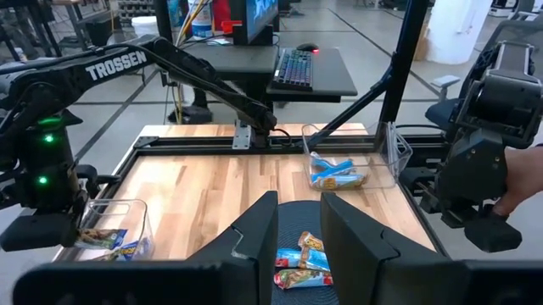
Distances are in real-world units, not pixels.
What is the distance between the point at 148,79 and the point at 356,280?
4.037 metres

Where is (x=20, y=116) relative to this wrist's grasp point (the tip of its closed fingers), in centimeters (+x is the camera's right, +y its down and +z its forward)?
(-30.8, -6.5, 21.0)

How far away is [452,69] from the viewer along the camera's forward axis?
3856mm

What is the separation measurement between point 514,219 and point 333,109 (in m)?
1.520

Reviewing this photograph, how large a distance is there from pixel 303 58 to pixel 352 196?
2.682ft

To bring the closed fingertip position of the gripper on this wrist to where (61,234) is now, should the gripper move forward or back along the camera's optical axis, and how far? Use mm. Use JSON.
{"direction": "forward", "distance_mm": 237}

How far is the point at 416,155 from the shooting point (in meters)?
0.829

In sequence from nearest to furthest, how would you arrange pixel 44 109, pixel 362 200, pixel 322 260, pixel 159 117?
pixel 44 109
pixel 322 260
pixel 362 200
pixel 159 117

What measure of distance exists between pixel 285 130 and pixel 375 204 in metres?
0.381

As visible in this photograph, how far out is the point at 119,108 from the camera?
2.958 metres

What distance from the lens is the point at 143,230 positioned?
52.3cm

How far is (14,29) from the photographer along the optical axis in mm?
3487

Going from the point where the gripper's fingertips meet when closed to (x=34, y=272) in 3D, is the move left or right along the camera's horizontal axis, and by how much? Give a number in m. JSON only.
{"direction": "left", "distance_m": 0.041}

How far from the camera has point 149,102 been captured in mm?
3105

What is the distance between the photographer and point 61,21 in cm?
396.6

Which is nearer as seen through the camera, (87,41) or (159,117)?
(159,117)

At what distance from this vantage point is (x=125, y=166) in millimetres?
750

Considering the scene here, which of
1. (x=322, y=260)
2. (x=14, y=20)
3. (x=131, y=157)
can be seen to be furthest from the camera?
(x=14, y=20)

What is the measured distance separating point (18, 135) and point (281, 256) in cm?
42.9

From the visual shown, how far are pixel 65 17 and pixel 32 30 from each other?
0.480m

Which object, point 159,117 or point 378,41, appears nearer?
point 159,117

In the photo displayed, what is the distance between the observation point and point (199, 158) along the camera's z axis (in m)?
0.804

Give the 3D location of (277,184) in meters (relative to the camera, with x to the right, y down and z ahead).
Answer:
(0.010, 0.076, 0.716)

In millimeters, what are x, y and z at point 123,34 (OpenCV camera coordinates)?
(-1960, -1576, 3546)

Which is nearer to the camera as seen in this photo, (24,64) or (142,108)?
(24,64)

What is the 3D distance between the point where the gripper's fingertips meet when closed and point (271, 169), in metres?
0.656

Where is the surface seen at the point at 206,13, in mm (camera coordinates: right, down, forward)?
(-324, -681, 1316)
